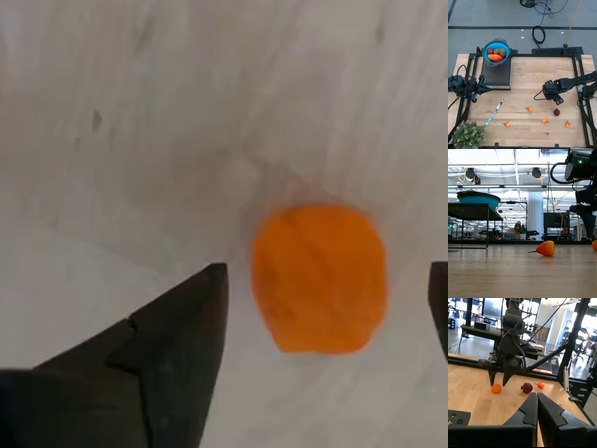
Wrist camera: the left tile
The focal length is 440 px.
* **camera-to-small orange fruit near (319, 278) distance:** 11 cm
